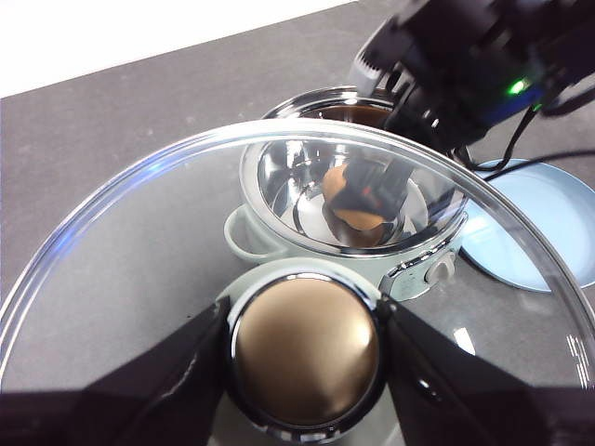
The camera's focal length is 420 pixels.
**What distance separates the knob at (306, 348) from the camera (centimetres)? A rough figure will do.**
10cm

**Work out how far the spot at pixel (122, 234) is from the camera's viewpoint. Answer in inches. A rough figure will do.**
22in

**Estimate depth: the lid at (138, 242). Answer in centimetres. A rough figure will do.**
55cm

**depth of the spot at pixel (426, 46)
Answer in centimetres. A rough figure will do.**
26cm

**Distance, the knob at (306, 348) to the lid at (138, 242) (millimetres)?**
495mm

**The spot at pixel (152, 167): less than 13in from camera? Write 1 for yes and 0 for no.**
1

